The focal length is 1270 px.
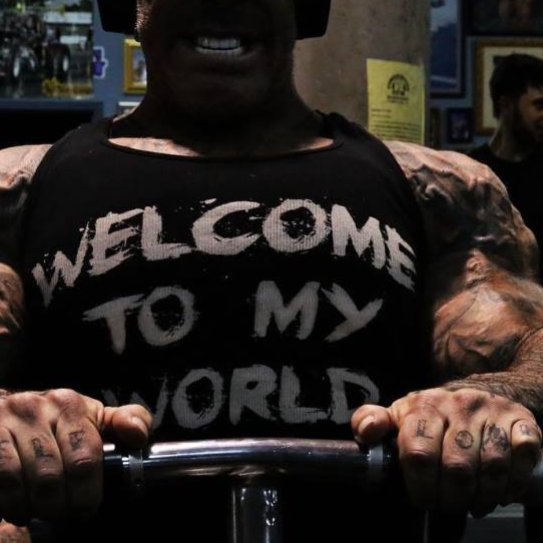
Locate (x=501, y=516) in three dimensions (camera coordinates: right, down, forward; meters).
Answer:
(0.77, 0.82, 4.29)

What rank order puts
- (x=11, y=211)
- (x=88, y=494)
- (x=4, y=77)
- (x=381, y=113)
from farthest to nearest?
(x=4, y=77)
(x=381, y=113)
(x=11, y=211)
(x=88, y=494)

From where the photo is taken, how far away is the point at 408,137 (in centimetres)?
245

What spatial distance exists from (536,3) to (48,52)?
1.99m

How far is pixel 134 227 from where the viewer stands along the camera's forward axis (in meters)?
1.46

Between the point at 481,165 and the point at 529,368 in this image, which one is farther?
the point at 481,165

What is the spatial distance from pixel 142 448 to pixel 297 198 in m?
0.57

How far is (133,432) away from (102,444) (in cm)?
3

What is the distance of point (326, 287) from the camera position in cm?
144

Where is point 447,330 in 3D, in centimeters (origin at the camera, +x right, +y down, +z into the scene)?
(21, 7, 152)

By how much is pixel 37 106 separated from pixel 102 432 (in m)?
3.71

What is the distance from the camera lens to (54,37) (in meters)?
4.61

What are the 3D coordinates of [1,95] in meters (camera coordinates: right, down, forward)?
(-0.97, -0.63, 4.57)

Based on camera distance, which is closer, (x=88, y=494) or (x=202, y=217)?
(x=88, y=494)

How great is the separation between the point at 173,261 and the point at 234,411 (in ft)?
0.61

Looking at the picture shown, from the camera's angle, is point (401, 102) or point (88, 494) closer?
point (88, 494)

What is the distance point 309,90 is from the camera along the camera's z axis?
7.92 feet

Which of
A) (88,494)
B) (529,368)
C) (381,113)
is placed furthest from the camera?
(381,113)

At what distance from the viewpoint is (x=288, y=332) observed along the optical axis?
4.66ft

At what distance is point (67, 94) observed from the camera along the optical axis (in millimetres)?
4607

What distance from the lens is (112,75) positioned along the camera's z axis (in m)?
4.64

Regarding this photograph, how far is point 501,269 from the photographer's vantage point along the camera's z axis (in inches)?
61.9

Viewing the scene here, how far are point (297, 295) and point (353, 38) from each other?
1.08m
